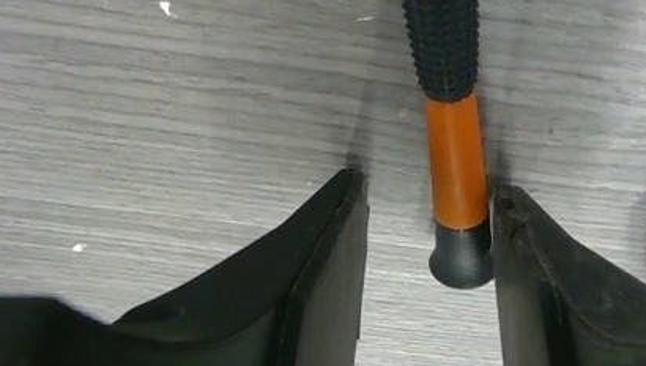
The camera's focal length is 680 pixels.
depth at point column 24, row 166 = 160 mm
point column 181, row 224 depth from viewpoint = 167 mm
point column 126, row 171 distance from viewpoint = 157 mm
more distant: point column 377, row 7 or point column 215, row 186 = point column 215, row 186
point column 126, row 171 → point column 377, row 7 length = 69 mm
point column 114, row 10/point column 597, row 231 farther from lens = point column 597, row 231
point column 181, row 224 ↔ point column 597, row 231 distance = 97 mm
